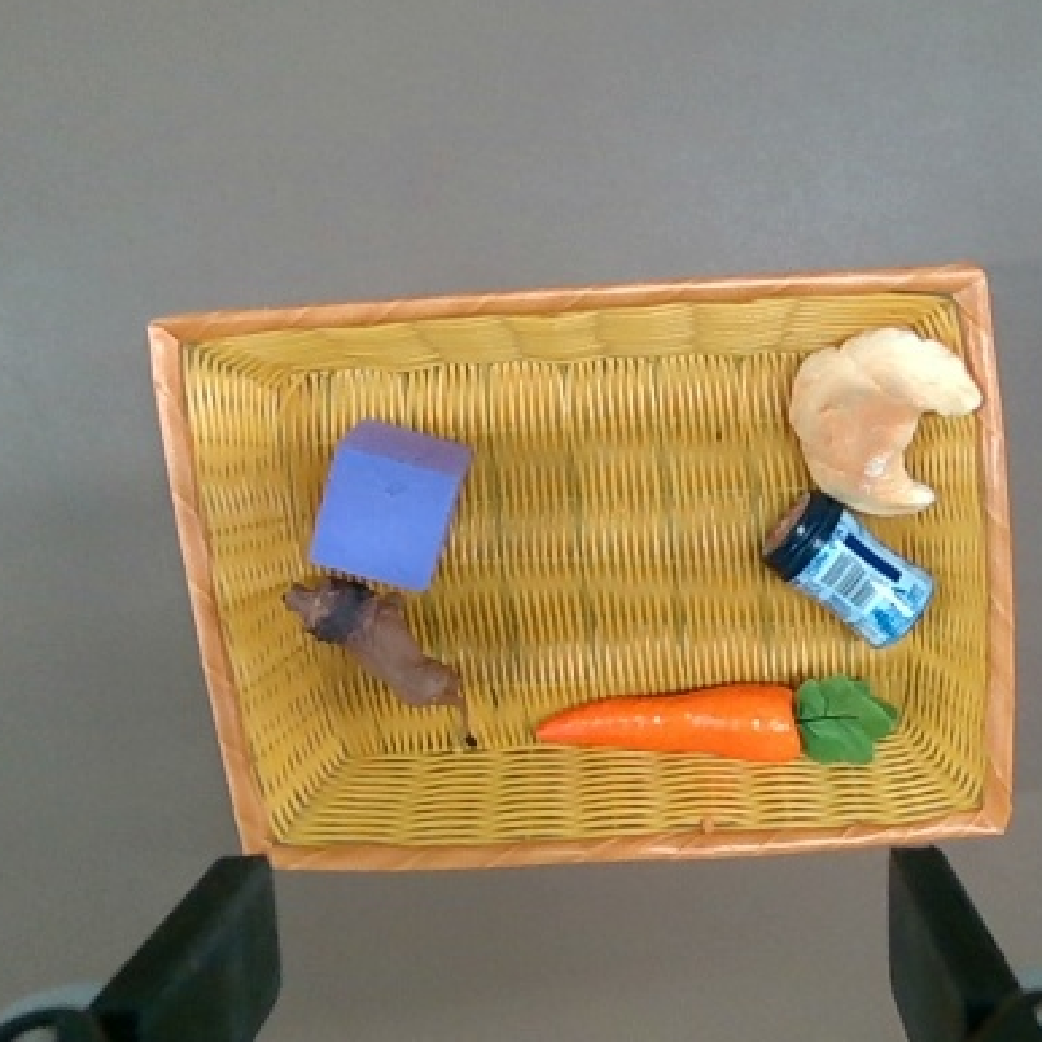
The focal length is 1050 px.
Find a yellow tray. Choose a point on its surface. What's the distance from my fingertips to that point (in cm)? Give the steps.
Where the fingertips would meet: pixel (586, 865), depth ≈ 16.4 cm
Yellow tray: pixel (222, 647), depth ≈ 50.9 cm
Ahead = object depth - fingertip depth = 50.9 - 16.4 = 34.5 cm
Right of the fingertips ≈ -20.1 cm
Down from the fingertips ≈ 1.9 cm
Straight-line distance = √(ahead² + right² + down²) = √(34.5² + (-20.1)² + 1.9²) = 40.0 cm
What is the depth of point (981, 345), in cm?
48.6
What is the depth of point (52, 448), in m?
0.568
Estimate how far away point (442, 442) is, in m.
0.541
